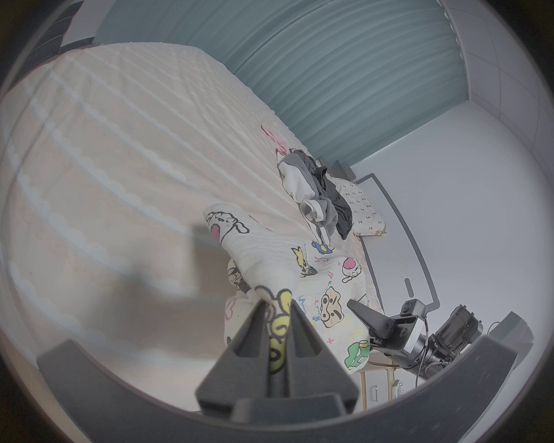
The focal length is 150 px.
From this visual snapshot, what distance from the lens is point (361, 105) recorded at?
1.15 meters

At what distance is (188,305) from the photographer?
13.7 cm

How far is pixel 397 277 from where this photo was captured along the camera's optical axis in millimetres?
933

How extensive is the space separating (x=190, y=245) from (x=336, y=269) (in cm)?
18.7

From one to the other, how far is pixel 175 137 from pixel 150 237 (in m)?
0.20

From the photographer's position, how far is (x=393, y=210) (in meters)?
1.19

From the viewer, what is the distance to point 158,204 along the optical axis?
6.43 inches

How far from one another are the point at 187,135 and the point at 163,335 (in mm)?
332

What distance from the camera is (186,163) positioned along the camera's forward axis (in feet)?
0.74

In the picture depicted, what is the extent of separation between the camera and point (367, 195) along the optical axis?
144.7 centimetres

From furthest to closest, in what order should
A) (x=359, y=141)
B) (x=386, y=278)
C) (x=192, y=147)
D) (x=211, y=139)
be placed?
1. (x=359, y=141)
2. (x=386, y=278)
3. (x=211, y=139)
4. (x=192, y=147)

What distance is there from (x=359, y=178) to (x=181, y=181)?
1.88m

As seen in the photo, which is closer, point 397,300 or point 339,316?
point 339,316

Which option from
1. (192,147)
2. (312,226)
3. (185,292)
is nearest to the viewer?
(185,292)

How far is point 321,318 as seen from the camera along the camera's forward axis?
0.14m

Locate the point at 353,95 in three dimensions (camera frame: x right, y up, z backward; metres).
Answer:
(0.745, 1.226, -1.073)

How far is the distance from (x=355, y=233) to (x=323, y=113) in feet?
3.93

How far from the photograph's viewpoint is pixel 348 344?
0.438ft

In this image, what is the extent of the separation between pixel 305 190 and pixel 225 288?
0.40 metres

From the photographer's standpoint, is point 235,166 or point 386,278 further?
point 386,278

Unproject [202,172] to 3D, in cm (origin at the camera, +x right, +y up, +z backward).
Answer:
(-13.3, 8.9, -24.7)

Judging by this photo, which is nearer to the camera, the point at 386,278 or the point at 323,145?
the point at 386,278

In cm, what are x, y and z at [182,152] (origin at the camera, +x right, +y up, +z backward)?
(-16.8, 12.3, -22.7)
